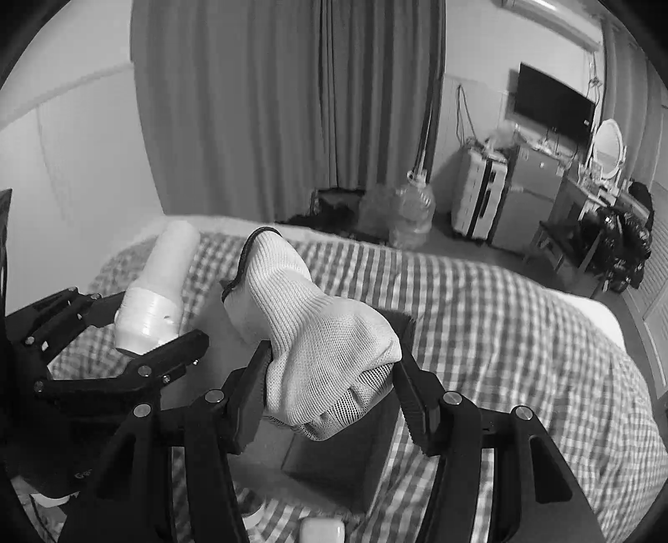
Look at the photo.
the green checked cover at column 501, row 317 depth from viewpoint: 0.3 m.
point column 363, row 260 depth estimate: 0.4 m.
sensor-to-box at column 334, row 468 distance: 0.2 m.
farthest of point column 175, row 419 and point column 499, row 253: Point column 499, row 253.
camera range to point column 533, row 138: 1.3 m.
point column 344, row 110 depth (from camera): 1.7 m.
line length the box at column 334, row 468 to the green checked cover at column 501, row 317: 0.3 m.
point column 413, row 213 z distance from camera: 1.5 m.
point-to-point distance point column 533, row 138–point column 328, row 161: 1.7 m.
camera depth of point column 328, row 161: 2.0 m.
